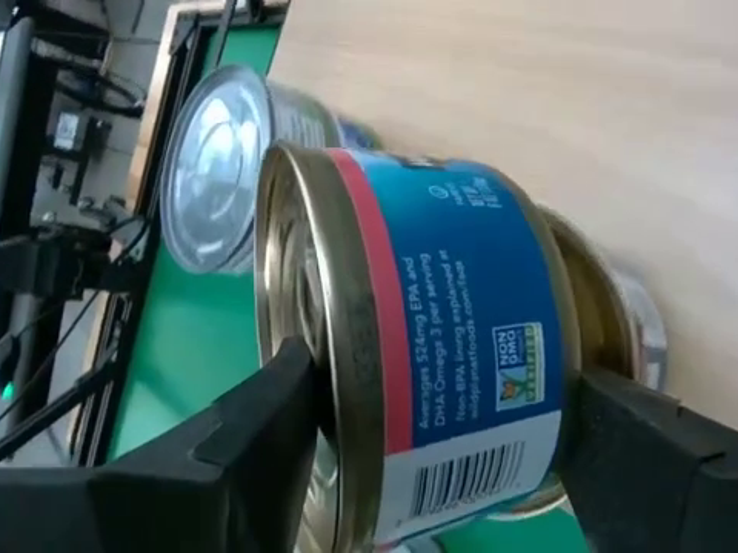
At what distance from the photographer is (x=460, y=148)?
188 mm

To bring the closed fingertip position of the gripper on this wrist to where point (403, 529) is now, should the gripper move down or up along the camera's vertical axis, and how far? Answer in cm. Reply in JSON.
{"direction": "down", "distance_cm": 2.5}

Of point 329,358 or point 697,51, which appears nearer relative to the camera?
point 329,358

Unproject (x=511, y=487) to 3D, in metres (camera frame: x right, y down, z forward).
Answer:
(0.026, 0.039, 0.090)

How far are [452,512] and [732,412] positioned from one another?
0.276 ft

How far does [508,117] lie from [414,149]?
42mm

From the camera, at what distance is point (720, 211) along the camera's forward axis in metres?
0.129

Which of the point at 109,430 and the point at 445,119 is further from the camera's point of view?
the point at 109,430

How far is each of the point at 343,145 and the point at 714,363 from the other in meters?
0.149

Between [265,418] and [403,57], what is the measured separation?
0.182m

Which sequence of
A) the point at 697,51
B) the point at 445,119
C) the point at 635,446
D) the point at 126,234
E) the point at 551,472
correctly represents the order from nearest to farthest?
the point at 635,446 → the point at 551,472 → the point at 697,51 → the point at 445,119 → the point at 126,234

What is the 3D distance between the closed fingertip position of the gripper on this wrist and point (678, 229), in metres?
0.083

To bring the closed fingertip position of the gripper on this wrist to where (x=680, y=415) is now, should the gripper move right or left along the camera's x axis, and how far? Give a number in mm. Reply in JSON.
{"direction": "right", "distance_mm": 32}

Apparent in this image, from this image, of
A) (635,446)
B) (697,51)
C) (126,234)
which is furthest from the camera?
(126,234)

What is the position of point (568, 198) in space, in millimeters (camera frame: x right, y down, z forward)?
(64, -25, 157)

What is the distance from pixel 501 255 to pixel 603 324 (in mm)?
33

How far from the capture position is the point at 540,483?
9.3 cm

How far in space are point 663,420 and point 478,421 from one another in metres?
0.027

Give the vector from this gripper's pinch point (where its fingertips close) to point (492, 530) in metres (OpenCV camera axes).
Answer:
(0.067, 0.145, 0.210)

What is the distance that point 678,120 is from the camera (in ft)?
0.452

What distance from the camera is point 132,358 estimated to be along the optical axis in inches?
28.01

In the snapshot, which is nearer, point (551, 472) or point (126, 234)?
point (551, 472)

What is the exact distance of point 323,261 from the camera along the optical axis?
0.079 m

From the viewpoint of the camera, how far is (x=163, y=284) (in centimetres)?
66.5

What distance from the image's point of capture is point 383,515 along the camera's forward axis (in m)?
0.084

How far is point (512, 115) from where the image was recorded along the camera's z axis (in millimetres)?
174

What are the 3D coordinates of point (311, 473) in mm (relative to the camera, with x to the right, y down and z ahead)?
(-11, 38, 97)
